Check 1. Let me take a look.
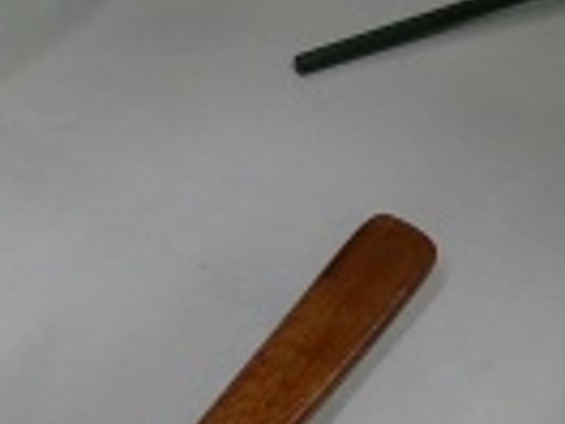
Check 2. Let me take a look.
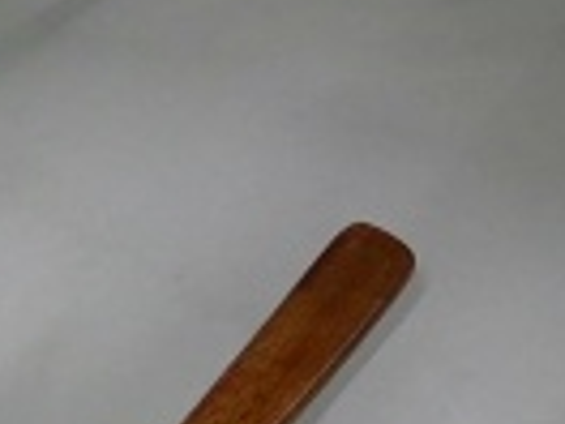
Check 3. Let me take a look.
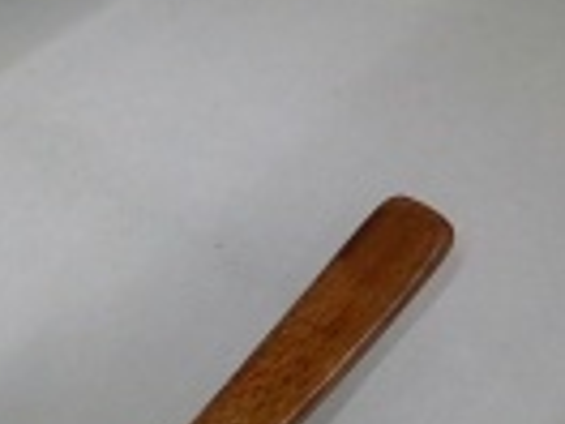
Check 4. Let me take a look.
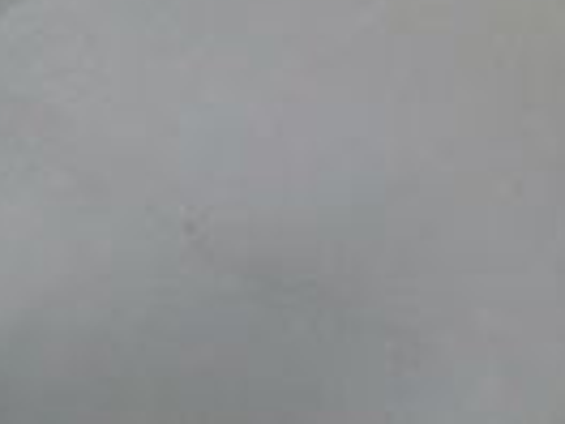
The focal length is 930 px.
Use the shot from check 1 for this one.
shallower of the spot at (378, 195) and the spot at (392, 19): the spot at (378, 195)
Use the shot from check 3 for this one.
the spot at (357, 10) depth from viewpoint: 22.7 centimeters
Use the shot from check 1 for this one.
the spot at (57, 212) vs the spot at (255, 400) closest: the spot at (255, 400)
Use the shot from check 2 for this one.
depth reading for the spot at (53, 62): 21.6 centimeters
